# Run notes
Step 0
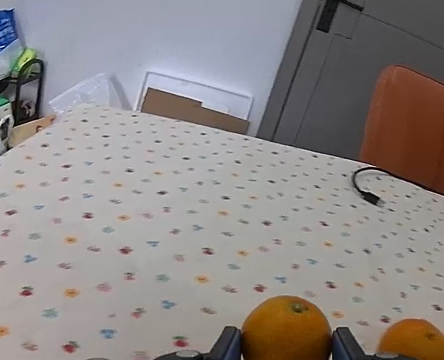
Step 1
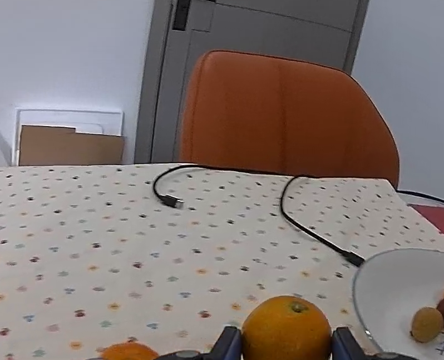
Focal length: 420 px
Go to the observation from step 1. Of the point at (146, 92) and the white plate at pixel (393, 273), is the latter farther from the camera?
no
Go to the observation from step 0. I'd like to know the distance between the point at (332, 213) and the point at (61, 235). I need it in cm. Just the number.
25.0
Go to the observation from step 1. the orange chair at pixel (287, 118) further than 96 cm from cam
no
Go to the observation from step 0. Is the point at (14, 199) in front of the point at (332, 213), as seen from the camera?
yes
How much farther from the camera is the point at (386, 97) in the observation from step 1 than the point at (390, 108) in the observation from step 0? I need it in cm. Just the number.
91.5
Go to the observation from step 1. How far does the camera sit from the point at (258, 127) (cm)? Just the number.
70.6
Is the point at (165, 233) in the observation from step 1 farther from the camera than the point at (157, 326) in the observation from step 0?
yes
